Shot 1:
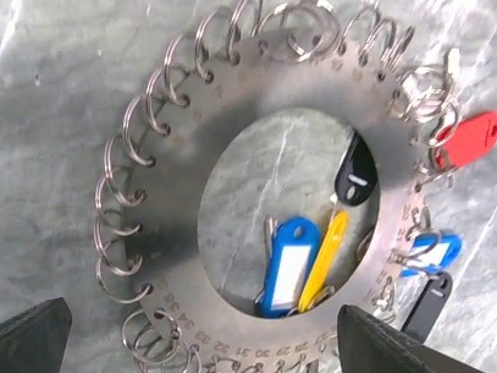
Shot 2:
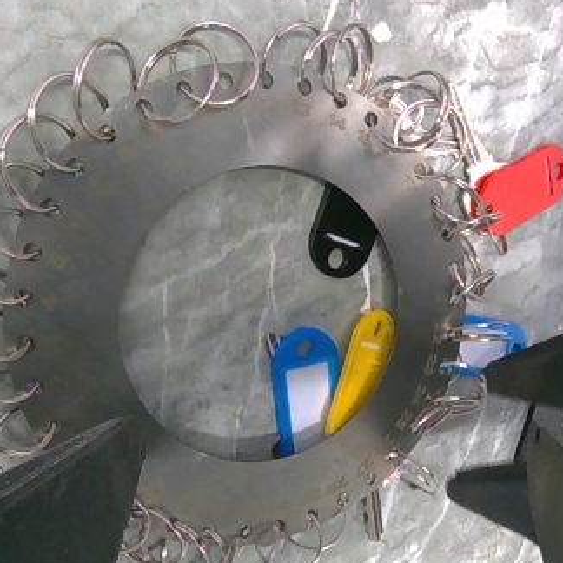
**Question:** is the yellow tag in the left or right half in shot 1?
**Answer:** right

